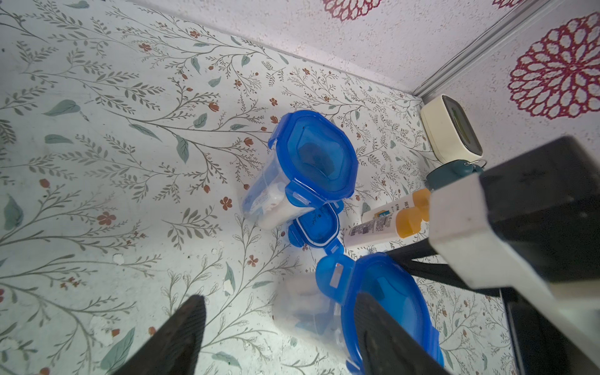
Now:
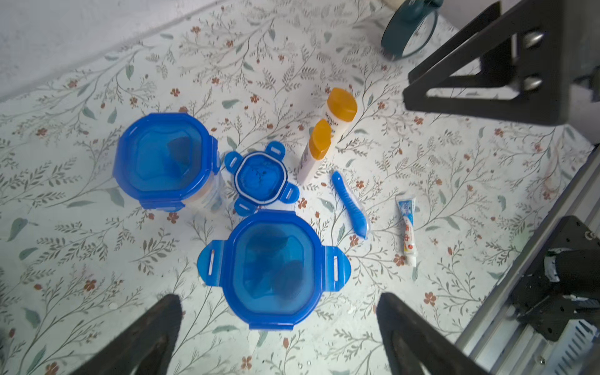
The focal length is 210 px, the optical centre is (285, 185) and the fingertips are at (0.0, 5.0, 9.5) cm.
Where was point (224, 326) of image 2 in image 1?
[226, 356]
